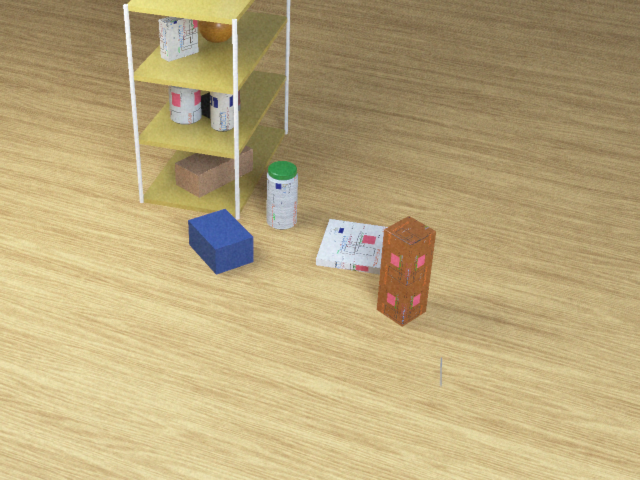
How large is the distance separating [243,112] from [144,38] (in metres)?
0.876

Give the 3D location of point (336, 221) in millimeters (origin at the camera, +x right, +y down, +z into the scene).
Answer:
(37, -42, 2202)

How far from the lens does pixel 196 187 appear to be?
7.419ft

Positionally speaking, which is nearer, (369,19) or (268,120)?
(268,120)

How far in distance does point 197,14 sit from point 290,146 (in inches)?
23.81

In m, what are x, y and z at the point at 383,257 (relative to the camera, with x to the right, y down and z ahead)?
(0.123, 0.034, 1.895)

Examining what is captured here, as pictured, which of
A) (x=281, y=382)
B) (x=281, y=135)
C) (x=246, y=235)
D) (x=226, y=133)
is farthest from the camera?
(x=281, y=135)

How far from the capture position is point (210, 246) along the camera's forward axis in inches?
79.99

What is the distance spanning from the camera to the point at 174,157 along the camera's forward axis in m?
2.419

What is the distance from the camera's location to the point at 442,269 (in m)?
2.098

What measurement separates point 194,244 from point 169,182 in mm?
275

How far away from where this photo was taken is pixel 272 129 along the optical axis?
255.4 cm

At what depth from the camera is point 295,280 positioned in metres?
2.047

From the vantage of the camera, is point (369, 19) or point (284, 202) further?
point (369, 19)

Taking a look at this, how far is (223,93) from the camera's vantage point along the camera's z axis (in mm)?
2156

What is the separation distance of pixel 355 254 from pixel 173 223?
425mm

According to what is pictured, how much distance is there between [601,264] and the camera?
7.001ft
